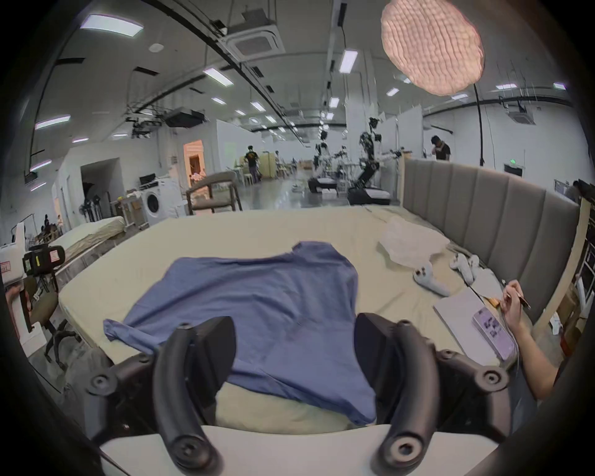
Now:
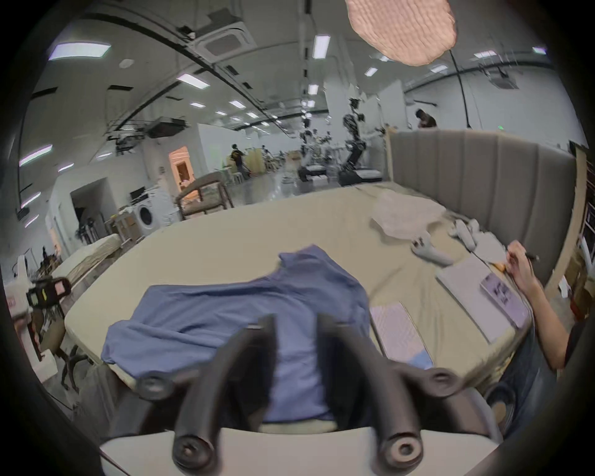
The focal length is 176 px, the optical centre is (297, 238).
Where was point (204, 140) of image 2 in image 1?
[220, 137]
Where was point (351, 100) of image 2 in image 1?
[371, 120]
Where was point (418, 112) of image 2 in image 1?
[434, 138]
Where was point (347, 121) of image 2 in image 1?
[364, 138]
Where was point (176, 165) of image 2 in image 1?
[189, 158]
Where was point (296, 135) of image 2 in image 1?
[310, 145]
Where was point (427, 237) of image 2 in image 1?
[429, 267]
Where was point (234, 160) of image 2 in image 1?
[248, 161]
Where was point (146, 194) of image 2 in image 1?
[156, 182]
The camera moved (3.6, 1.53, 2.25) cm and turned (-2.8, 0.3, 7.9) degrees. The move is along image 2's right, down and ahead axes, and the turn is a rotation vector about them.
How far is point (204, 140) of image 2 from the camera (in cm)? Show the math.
In image 1: (220, 137)
Lens distortion: too large to triangulate
Depth by eye ≈ 602.9 cm
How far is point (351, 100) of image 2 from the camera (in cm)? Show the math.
In image 1: (371, 120)
Lens distortion: too large to triangulate
Depth by eye ≈ 213.6 cm
